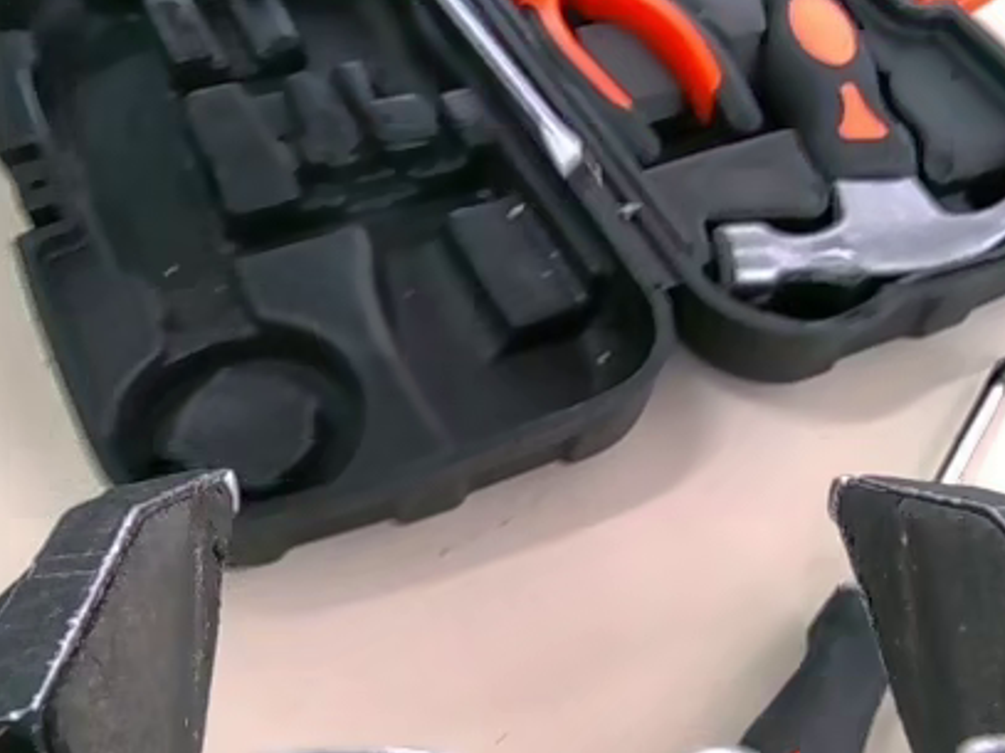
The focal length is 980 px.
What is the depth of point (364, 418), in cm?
22.4
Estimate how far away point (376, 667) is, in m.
0.218
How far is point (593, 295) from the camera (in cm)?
25.5
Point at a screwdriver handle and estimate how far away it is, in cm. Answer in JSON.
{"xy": [816, 65], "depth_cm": 29.2}
